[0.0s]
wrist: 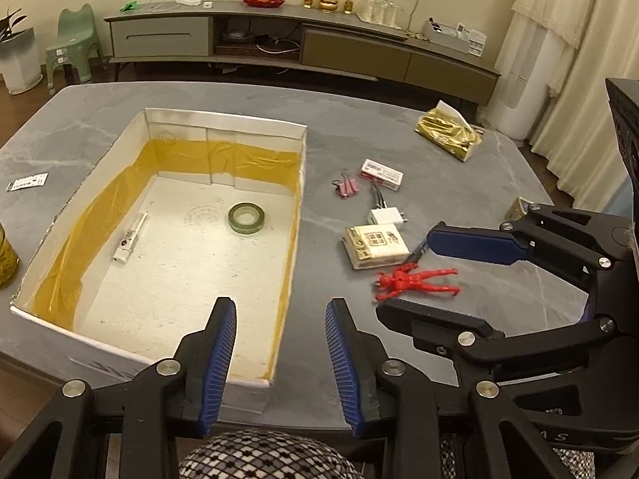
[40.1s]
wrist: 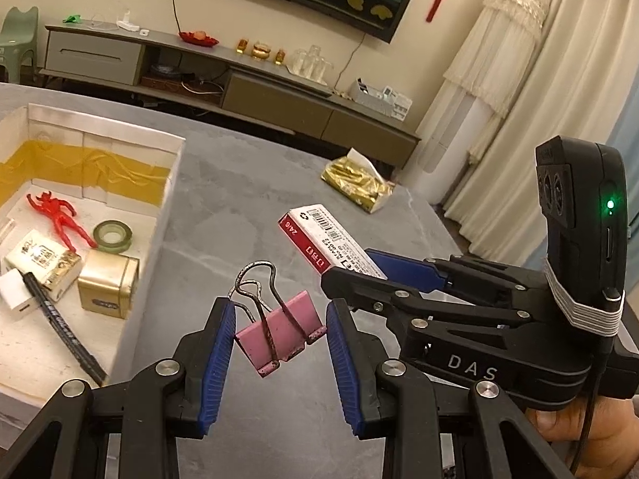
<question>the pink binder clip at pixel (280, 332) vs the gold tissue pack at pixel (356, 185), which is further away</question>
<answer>The gold tissue pack.</answer>
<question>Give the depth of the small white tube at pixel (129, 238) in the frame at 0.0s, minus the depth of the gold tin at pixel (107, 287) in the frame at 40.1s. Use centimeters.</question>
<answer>13.2 centimetres.</answer>
